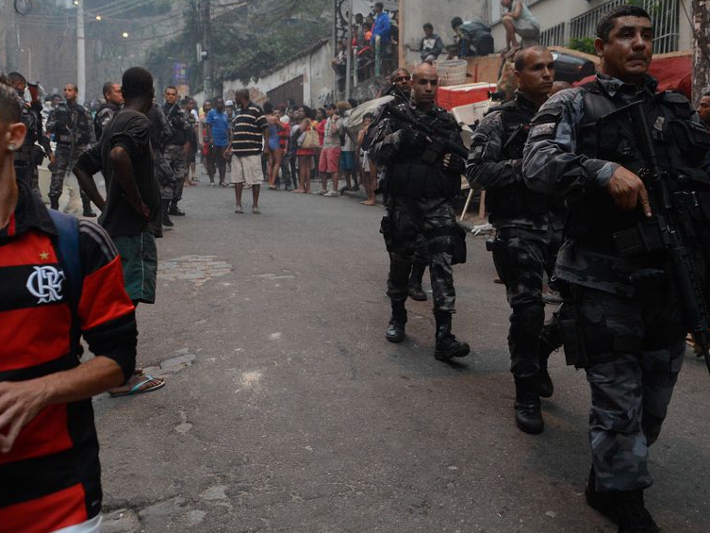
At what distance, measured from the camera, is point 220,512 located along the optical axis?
325 cm

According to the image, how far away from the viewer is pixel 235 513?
324 cm

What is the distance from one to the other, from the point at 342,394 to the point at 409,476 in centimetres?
109

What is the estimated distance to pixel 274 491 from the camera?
341 centimetres

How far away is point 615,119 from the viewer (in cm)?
302

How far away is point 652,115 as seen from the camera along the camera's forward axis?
10.1 ft

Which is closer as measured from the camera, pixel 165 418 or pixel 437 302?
pixel 165 418

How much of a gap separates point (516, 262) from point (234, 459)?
1852mm

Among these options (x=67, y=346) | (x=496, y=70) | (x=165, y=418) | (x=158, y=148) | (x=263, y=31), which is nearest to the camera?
(x=67, y=346)

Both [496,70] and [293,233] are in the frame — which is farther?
[496,70]

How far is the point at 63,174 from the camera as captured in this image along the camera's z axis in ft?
37.9

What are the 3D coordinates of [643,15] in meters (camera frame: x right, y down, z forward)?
(1.17, -1.01, 3.10)

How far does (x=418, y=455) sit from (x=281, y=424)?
789 millimetres

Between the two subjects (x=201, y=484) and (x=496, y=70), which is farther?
(x=496, y=70)

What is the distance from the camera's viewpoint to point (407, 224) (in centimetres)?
554

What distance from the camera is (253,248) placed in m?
9.16

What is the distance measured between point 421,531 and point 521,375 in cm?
132

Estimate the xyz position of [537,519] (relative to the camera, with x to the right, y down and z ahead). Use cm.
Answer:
(74, 102, 319)

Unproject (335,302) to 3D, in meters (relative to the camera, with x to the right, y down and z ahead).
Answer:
(-0.17, 0.31, 6.75)

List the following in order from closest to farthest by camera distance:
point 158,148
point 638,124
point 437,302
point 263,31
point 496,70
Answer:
1. point 638,124
2. point 437,302
3. point 158,148
4. point 496,70
5. point 263,31

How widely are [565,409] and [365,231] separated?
6.65m

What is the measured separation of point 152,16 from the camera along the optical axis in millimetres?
57795

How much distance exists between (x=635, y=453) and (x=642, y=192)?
94 cm
